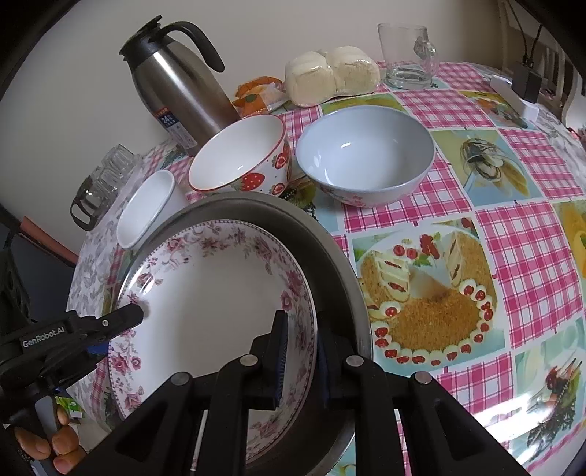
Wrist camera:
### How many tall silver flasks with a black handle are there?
One

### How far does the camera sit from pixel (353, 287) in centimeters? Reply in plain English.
The z-distance from the camera to pixel (353, 287) is 10.6 cm.

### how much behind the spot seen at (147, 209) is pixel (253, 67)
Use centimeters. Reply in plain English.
The difference in camera distance, pixel (253, 67) minus the spot seen at (147, 209), is 8.6 cm.

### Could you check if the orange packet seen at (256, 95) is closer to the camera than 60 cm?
yes

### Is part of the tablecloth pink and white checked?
Yes, it is

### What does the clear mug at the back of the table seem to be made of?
Clear glass

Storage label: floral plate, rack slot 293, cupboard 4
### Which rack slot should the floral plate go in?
The floral plate should go in rack slot 293.

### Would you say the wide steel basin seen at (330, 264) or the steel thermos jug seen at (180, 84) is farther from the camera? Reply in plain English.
Depth comparison of the wide steel basin seen at (330, 264) and the steel thermos jug seen at (180, 84): the farther is the steel thermos jug.

